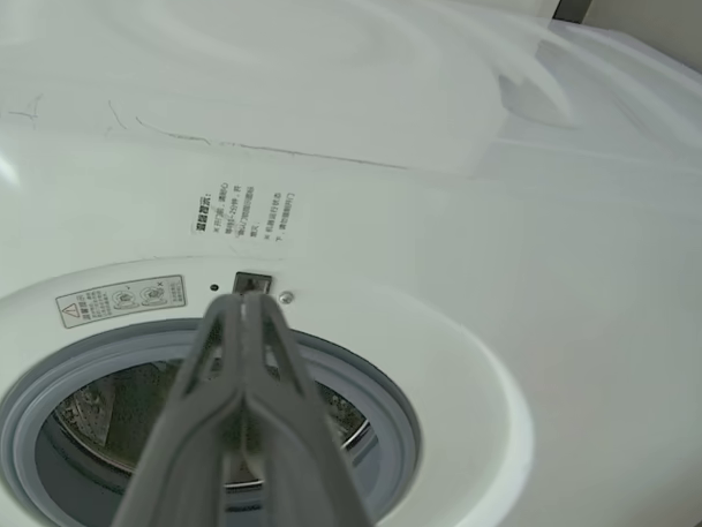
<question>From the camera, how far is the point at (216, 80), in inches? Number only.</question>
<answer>13.0</answer>
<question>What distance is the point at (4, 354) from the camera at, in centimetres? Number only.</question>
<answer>34.1</answer>
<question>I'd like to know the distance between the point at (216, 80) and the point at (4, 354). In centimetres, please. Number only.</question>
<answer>22.6</answer>
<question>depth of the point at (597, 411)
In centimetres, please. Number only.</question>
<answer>43.8</answer>
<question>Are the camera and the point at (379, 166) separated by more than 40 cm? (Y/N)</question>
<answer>N</answer>
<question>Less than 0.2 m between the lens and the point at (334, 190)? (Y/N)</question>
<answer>N</answer>
